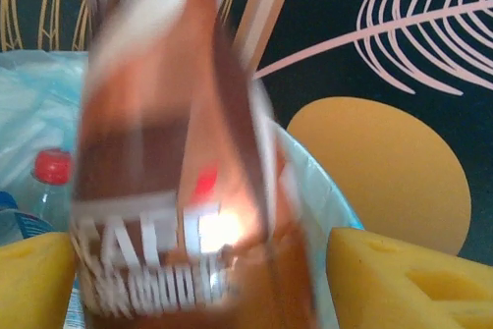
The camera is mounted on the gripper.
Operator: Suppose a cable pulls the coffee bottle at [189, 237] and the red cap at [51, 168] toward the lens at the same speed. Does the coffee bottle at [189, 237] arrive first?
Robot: Yes.
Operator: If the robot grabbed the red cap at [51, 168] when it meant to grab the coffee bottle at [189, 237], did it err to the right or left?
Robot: Left.
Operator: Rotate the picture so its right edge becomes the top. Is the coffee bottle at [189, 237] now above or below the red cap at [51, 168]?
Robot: Above.
